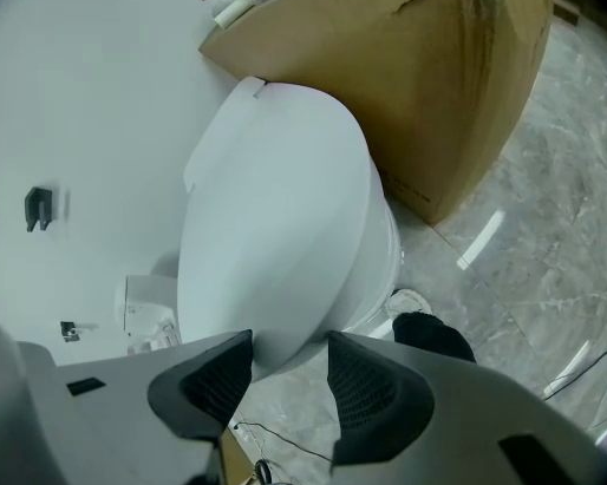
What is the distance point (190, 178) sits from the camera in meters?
0.49

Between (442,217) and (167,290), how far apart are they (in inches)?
49.54

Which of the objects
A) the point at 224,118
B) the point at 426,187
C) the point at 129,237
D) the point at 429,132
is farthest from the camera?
the point at 129,237

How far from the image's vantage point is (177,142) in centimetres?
58.5

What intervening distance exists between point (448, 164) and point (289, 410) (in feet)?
3.67

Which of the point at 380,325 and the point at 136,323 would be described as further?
the point at 136,323

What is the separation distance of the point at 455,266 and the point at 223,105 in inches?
35.08

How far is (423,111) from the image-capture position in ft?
0.55

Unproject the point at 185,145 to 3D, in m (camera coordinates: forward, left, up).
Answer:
(0.615, 0.490, 0.418)

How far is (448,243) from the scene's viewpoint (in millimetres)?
504

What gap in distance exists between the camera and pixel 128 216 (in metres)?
0.62

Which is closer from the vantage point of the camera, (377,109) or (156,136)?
(377,109)

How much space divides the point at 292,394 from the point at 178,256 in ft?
3.38

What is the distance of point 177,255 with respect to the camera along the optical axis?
3.164 feet

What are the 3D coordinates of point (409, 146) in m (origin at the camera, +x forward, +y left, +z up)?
(0.266, -0.183, 0.164)

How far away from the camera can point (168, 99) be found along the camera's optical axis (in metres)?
0.45

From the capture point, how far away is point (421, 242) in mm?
547

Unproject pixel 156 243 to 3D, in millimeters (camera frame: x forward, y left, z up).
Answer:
(819, 825, -1)

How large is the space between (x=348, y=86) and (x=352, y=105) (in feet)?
0.16

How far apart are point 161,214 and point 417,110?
3.364 ft

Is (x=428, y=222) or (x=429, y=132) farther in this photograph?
(x=428, y=222)

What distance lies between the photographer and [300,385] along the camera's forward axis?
702mm

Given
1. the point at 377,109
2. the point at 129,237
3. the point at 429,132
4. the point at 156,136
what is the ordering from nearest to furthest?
the point at 429,132 → the point at 377,109 → the point at 156,136 → the point at 129,237
